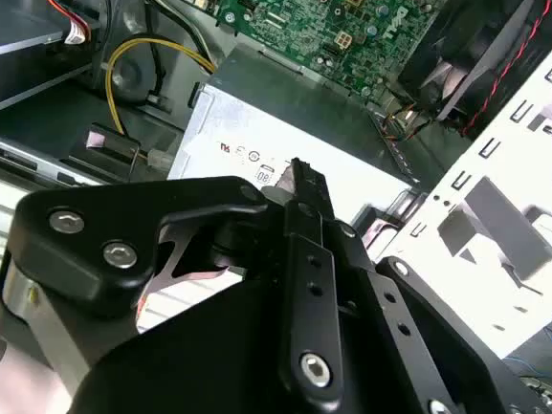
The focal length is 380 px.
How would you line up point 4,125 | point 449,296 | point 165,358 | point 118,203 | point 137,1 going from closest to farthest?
point 165,358 < point 118,203 < point 4,125 < point 137,1 < point 449,296

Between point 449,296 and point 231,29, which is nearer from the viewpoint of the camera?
point 231,29

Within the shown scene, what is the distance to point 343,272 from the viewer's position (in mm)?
107

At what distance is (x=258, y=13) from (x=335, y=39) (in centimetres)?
6.6

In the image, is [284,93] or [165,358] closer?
[165,358]

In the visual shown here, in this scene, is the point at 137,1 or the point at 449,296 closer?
the point at 137,1

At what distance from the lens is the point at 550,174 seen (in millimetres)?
379

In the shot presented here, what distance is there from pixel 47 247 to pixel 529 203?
17.81 inches

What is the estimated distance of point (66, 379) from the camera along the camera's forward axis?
0.069 meters

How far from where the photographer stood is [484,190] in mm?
371

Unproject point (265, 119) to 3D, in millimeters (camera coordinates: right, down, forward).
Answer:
(-6, -48, 207)

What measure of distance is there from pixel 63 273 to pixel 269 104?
172mm

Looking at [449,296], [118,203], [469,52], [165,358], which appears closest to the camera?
[165,358]

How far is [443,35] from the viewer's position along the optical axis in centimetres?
25.2

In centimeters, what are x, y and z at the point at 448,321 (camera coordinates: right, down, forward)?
(4.6, 3.0, 10.0)

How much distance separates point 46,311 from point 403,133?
262 millimetres

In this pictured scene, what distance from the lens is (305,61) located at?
1.062 feet

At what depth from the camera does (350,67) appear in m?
0.325

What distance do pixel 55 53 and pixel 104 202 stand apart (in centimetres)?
24.2

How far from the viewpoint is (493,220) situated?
0.341m

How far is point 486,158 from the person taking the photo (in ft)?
0.650

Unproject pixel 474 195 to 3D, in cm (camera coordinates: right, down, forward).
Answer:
(20.0, -1.2, 37.9)

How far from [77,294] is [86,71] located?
0.330 meters
